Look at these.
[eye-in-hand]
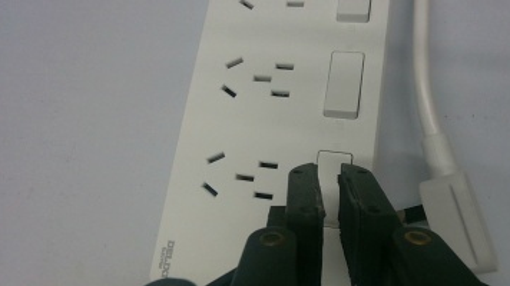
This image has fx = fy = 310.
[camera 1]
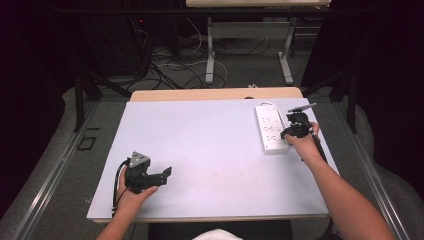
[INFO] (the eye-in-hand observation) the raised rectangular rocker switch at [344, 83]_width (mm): 13
